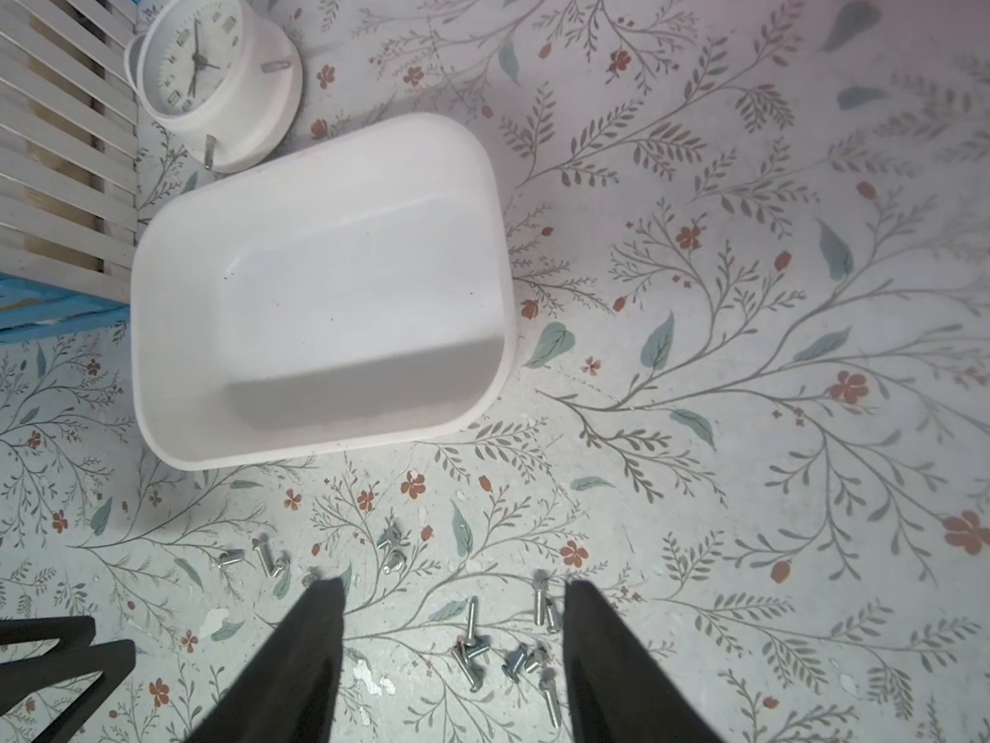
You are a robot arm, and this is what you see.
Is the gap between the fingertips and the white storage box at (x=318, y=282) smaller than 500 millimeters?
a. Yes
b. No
a.
